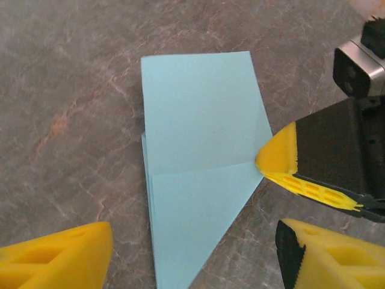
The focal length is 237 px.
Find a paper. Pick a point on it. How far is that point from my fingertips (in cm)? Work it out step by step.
Where the fingertips would meet: at (192, 232), depth ≈ 9.4 cm
Paper: at (198, 138), depth ≈ 18.9 cm
Forward = object depth − fingertip depth = 18.9 − 9.4 = 9.5 cm
Right of the fingertips ≈ 0.6 cm
Down from the fingertips ≈ -4.0 cm
Straight-line distance = √(forward² + right² + down²) = √(9.5² + 0.6² + (-4.0)²) = 10.3 cm
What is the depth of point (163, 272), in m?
0.164
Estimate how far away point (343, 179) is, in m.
0.121
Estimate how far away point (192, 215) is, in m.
0.169
